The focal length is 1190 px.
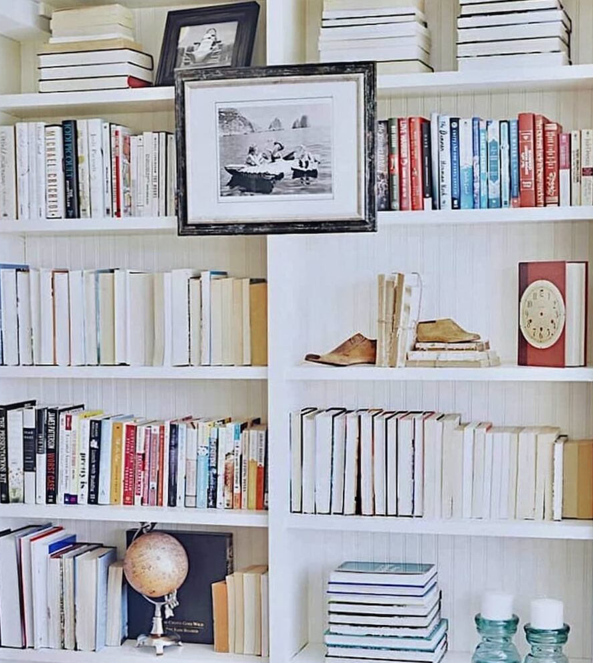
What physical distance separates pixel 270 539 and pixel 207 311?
1.84 ft

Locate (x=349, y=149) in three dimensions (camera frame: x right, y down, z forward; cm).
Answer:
(12, -42, 274)

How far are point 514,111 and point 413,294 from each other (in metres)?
0.51

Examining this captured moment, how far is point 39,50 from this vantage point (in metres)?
3.01

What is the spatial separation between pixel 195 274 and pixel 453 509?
33.5 inches

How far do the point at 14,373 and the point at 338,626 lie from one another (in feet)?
3.30

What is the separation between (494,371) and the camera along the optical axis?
8.74ft

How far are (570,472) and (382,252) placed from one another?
70 cm

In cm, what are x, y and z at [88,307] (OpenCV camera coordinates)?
(-52, -6, 294)

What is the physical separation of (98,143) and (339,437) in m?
0.93

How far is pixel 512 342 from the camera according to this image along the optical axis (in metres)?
2.84

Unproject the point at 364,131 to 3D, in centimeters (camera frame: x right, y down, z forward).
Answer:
(16, -46, 272)

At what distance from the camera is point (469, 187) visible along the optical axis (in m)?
2.70

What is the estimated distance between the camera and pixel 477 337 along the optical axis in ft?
8.99

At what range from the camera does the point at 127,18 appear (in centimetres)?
292

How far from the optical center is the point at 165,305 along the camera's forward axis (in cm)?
287

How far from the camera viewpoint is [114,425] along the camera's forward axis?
116 inches

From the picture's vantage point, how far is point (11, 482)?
299 cm
